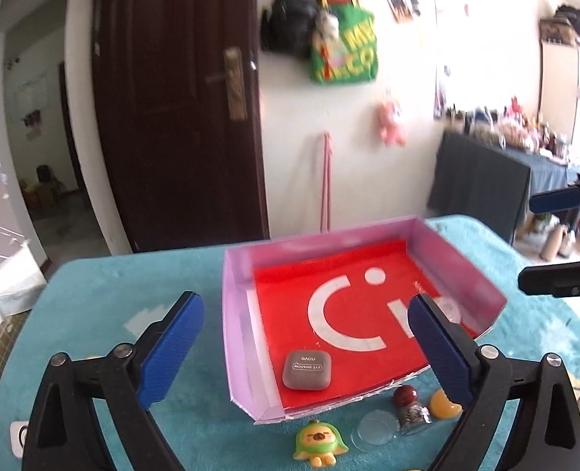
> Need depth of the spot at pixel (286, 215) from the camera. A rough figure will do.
1.44 meters
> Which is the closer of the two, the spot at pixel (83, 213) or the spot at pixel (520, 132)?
the spot at pixel (520, 132)
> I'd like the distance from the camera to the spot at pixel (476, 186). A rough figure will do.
1.11 meters
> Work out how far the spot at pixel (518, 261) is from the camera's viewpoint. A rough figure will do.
0.36 meters
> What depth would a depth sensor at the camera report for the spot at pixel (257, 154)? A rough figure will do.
0.93 meters
